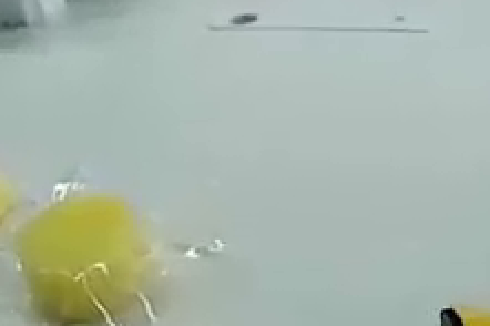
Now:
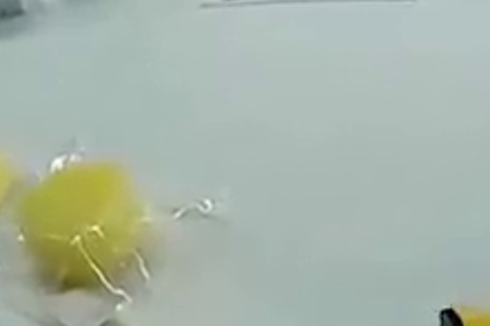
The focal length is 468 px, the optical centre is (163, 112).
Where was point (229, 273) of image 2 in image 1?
[235, 315]
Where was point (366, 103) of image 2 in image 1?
[377, 140]
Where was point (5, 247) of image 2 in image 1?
[3, 276]
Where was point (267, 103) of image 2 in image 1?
[276, 135]
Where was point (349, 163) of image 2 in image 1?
[359, 203]
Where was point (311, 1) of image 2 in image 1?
[321, 29]
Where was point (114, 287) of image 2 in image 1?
out of view
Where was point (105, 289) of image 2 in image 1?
out of view
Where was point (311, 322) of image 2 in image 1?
out of view
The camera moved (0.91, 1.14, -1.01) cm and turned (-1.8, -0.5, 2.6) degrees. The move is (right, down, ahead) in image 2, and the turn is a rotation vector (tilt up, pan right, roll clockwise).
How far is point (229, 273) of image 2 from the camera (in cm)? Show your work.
Same point in image 1: (235, 315)
Lens distortion: too large to triangulate
Depth ≈ 25.1 cm
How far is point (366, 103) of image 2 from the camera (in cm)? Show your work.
Same point in image 1: (377, 140)
Lens distortion: too large to triangulate
Depth ≈ 35.0 cm
